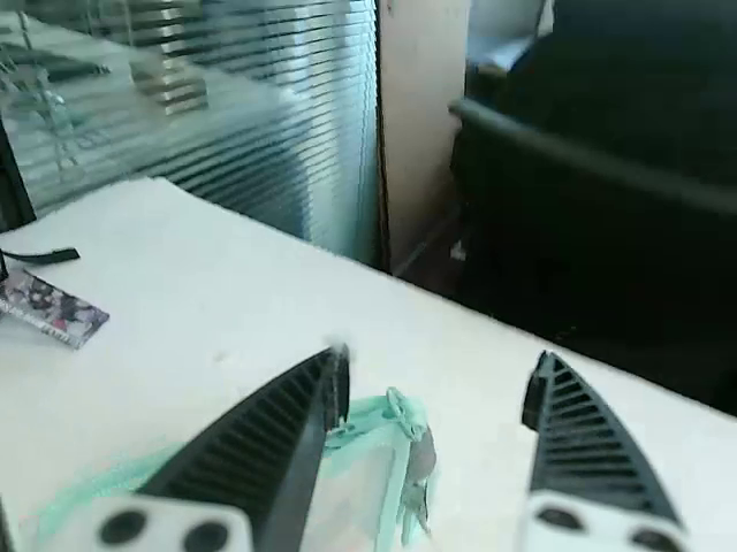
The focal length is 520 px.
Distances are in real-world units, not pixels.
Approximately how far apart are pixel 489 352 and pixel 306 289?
209mm

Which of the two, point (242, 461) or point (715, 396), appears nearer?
point (242, 461)

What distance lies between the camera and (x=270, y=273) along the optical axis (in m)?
0.59

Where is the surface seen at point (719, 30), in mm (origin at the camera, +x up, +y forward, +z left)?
(267, 561, -368)

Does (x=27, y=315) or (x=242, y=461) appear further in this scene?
(x=27, y=315)

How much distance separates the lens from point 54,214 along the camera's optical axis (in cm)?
66.5

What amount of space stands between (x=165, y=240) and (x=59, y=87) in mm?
248

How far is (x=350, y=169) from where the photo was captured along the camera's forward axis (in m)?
1.23

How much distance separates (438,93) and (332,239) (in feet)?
1.50

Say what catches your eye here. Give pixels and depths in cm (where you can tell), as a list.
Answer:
- small printed card (53,307): 49.1 cm
- teal zip (370,416)

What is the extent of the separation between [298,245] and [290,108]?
0.48m

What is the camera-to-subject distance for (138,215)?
676mm

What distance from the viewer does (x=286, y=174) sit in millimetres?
1061

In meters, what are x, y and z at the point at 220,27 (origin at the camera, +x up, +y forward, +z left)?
(0.396, 0.827, 0.253)

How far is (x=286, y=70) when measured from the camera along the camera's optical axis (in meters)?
0.97

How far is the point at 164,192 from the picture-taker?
732mm

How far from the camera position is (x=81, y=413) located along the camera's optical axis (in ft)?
1.39

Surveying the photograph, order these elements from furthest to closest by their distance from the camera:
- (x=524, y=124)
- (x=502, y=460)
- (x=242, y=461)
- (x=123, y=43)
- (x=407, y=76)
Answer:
(x=407, y=76)
(x=123, y=43)
(x=524, y=124)
(x=502, y=460)
(x=242, y=461)
